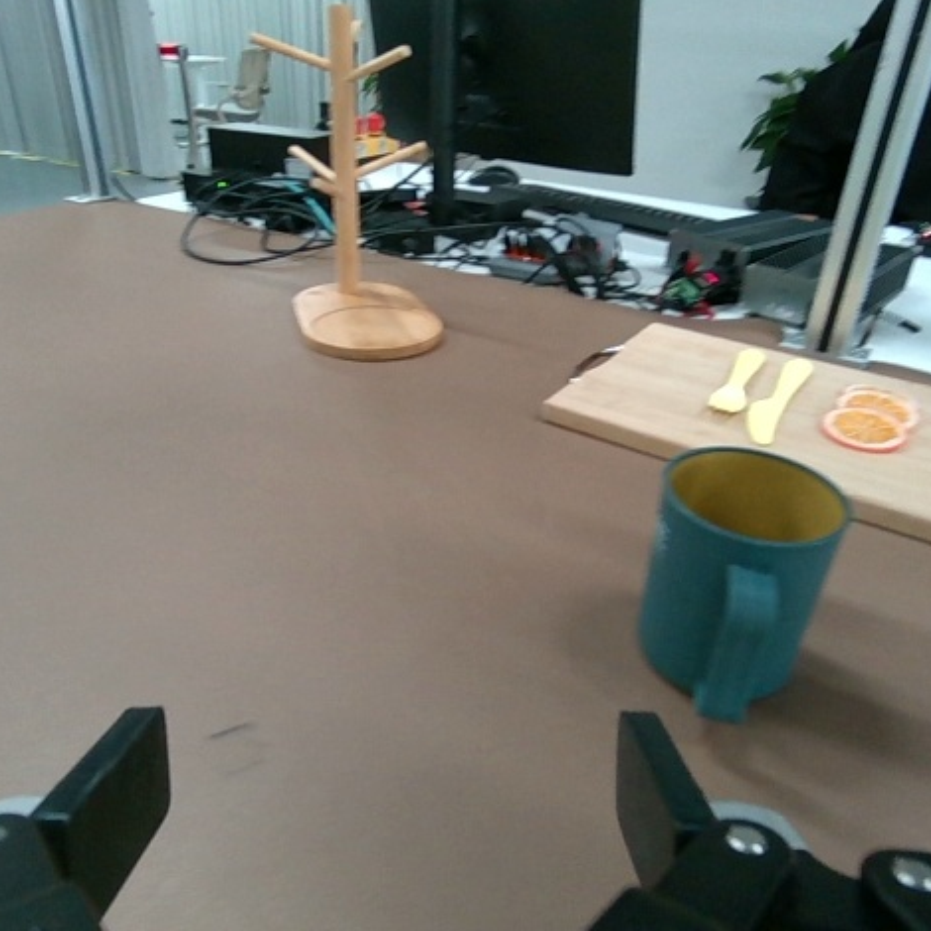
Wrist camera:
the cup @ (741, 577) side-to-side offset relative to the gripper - Right 13.4 centimeters.
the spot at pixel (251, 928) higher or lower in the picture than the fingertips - Lower.
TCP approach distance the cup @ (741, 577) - 15.0 centimeters.
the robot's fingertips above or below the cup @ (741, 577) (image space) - Below.
